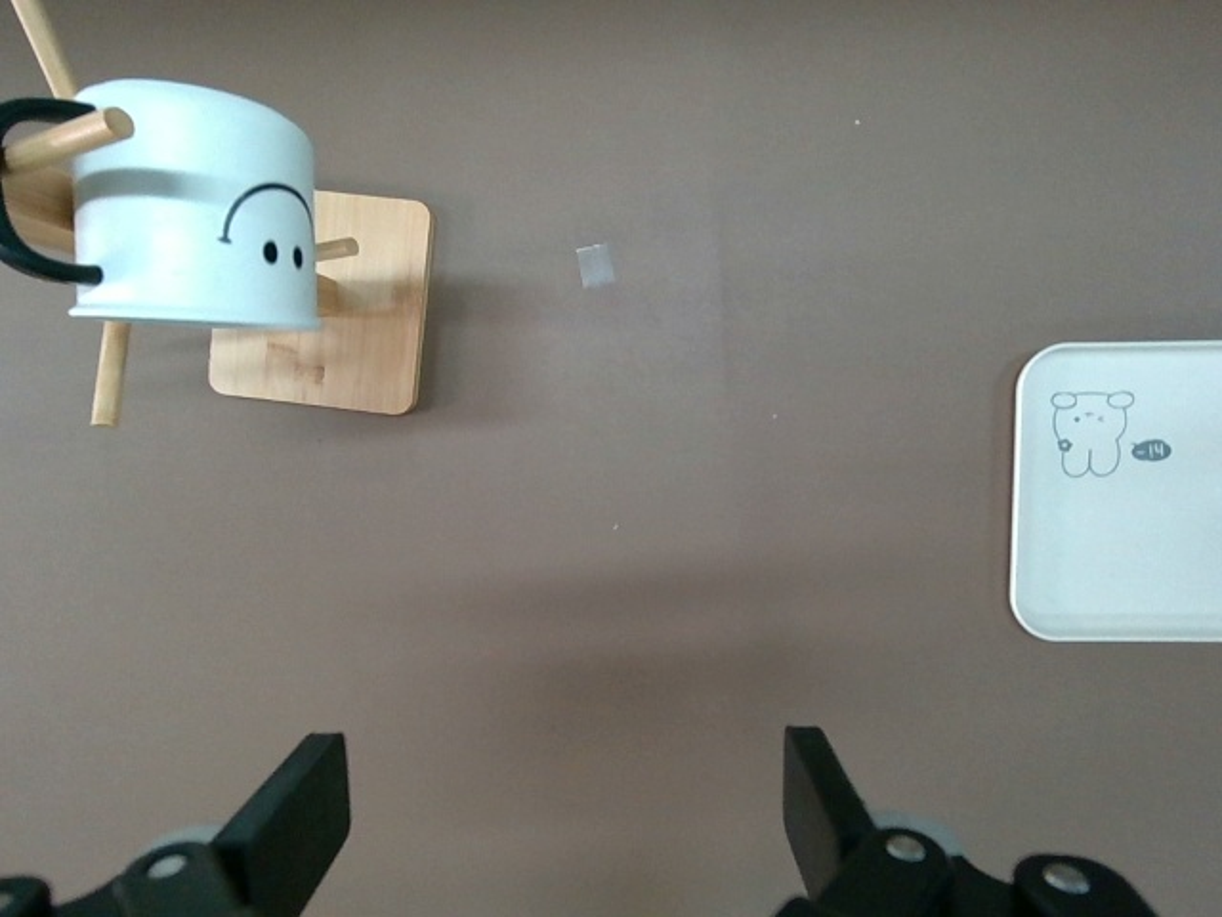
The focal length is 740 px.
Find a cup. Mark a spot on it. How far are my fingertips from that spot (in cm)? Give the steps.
Where the fingertips would meet: pixel (570, 746), depth ≈ 16.4 cm
Cup: pixel (193, 224), depth ≈ 29.1 cm
Ahead = object depth − fingertip depth = 29.1 − 16.4 = 12.7 cm
Right of the fingertips ≈ -15.8 cm
Down from the fingertips ≈ -15.8 cm
Straight-line distance = √(ahead² + right² + down²) = √(12.7² + (-15.8)² + (-15.8)²) = 25.7 cm
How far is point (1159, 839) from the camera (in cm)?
56.3
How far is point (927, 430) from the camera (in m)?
0.551
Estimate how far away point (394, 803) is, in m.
0.593
